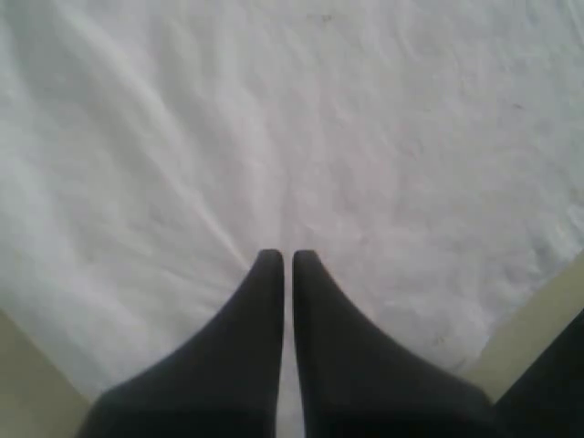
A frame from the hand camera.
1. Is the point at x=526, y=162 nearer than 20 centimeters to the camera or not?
no
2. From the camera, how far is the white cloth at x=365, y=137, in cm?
approximately 23.7 centimeters
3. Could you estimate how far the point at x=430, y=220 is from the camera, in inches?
approximately 9.9 inches
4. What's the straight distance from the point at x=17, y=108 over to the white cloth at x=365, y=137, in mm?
approximately 160 millimeters
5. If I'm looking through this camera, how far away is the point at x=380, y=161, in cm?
approximately 24.1 centimeters
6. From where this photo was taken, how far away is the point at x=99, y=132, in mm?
approximately 198 millimeters
